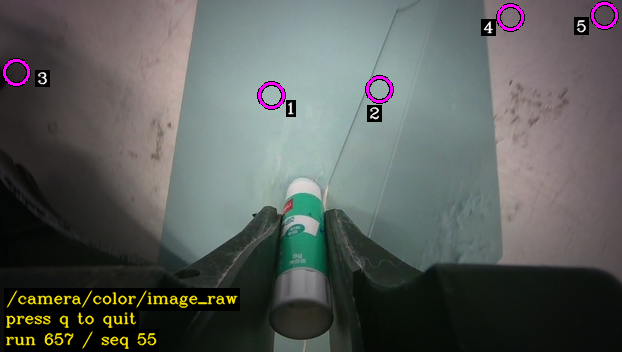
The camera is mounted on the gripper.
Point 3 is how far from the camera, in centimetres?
17.1 centimetres.
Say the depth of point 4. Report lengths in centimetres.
14.5 centimetres.
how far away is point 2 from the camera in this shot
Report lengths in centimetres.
15.6 centimetres.
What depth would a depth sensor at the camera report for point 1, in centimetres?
16.1 centimetres.
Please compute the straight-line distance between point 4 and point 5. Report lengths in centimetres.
4.0 centimetres.
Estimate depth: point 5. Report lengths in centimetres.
14.2 centimetres.
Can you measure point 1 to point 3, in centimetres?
14.1 centimetres.
